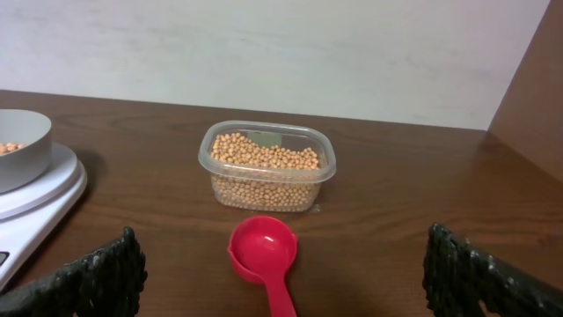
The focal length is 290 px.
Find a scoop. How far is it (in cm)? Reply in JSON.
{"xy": [262, 243], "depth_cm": 28.9}
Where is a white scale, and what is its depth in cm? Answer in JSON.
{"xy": [36, 203], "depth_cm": 28.2}
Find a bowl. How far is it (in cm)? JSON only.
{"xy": [24, 124], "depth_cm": 32.5}
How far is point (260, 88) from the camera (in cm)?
59.8
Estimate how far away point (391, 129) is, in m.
0.611
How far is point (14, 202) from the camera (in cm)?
27.4
